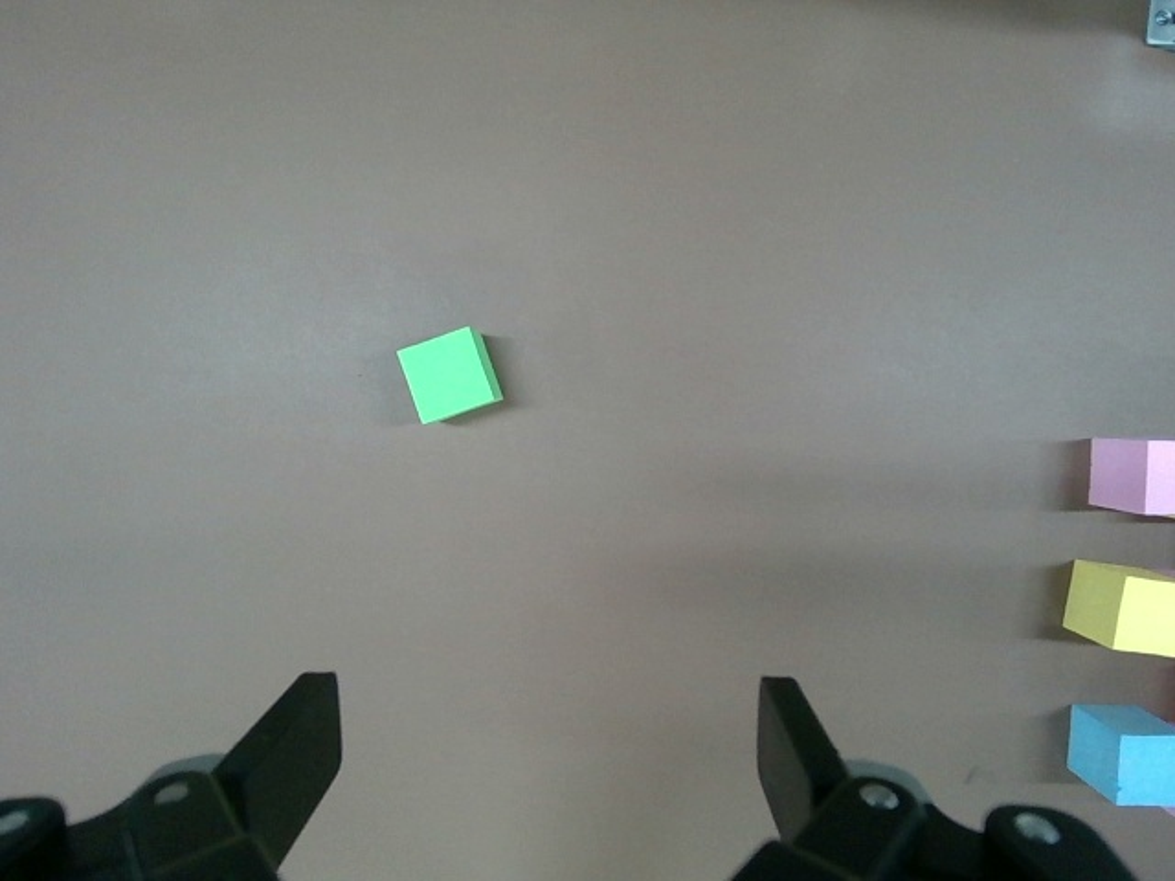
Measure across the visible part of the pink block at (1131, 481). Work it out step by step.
Real size ≈ 6.0 cm
Edges: (1131, 439), (1131, 512)
Apparent size = 512 - 439 = 73 px
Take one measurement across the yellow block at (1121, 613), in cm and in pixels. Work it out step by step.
Real size ≈ 6.5 cm
Edges: (1117, 648), (1128, 568)
Apparent size = sqrt((1128 - 1117)^2 + (648 - 568)^2) = 81 px
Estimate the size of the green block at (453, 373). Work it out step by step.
Real size ≈ 6.4 cm
Edges: (411, 388), (489, 362)
Apparent size = sqrt((489 - 411)^2 + (388 - 362)^2) = 82 px
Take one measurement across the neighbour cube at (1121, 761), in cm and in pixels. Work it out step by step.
Real size ≈ 8.3 cm
Edges: (1119, 804), (1124, 707)
Apparent size = sqrt((1124 - 1119)^2 + (804 - 707)^2) = 97 px
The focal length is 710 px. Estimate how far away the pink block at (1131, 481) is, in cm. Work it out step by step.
Depth = focal length * real size / apparent size = 710 * 6.0 / 73 = 58.4 cm
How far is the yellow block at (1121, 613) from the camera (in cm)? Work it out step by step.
Depth = focal length * real size / apparent size = 710 * 6.5 / 81 = 57.0 cm
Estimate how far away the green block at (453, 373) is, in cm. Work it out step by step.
Depth = focal length * real size / apparent size = 710 * 6.4 / 82 = 55.4 cm
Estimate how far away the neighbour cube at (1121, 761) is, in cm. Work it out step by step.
Depth = focal length * real size / apparent size = 710 * 8.3 / 97 = 60.8 cm
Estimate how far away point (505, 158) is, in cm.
60.1
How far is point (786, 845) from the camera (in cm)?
8.8
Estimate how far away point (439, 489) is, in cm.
61.9
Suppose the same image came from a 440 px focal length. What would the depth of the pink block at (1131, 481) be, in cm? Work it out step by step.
Depth = focal length * real size / apparent size = 440 * 6.0 / 73 = 36.2 cm
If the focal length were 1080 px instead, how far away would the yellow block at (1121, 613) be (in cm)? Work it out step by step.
Depth = focal length * real size / apparent size = 1080 * 6.5 / 81 = 86.7 cm
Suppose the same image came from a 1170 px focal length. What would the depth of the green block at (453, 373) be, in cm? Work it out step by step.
Depth = focal length * real size / apparent size = 1170 * 6.4 / 82 = 91.3 cm
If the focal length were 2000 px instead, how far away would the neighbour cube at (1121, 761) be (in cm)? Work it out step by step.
Depth = focal length * real size / apparent size = 2000 * 8.3 / 97 = 171.1 cm
